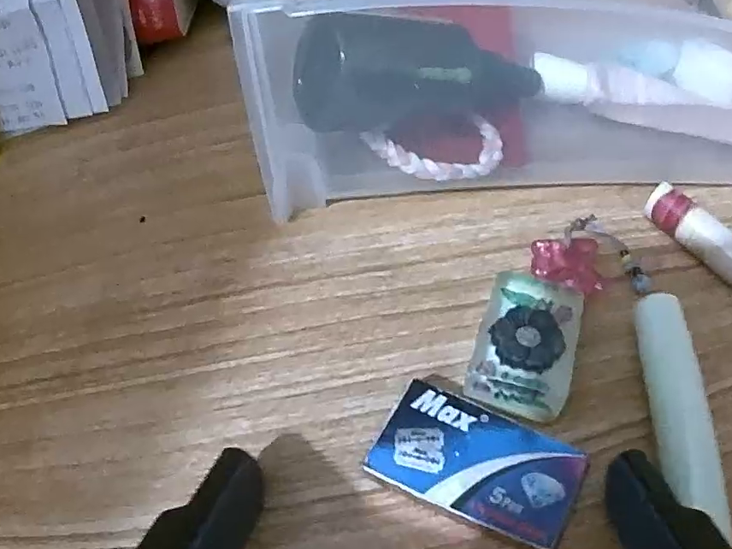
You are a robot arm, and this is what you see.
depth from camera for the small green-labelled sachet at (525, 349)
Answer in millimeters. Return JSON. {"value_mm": 131}
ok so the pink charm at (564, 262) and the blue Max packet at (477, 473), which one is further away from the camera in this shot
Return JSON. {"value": "pink charm"}
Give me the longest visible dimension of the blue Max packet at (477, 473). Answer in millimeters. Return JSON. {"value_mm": 48}
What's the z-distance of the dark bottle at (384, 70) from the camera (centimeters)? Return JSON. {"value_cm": 13}
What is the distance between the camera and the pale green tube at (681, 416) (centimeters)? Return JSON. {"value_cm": 12}
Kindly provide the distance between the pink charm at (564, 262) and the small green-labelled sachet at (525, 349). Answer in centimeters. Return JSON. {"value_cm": 4}
